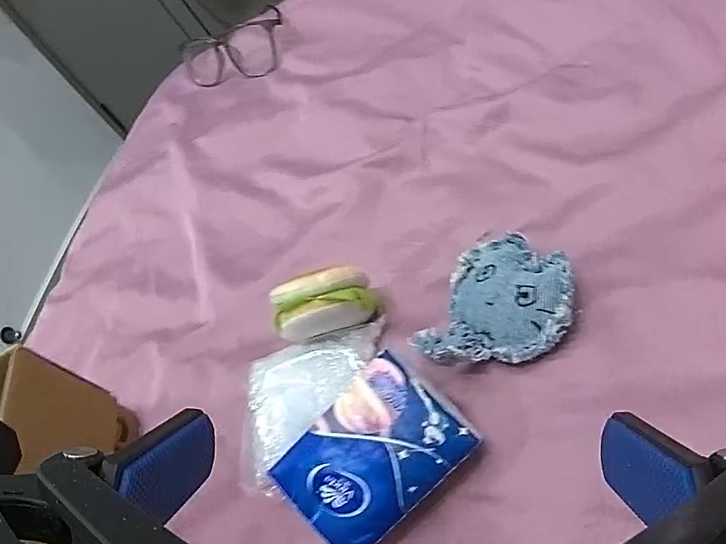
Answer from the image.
- What's the actual width across the blue tissue pack?
- 0.05 m.
- nearer the camera? the cardboard box at (x=55, y=410) or the blue tissue pack
- The blue tissue pack.
- Could you work out the distance between the cardboard box at (x=55, y=410) and the blue tissue pack at (x=370, y=459)?
- 0.19 m.
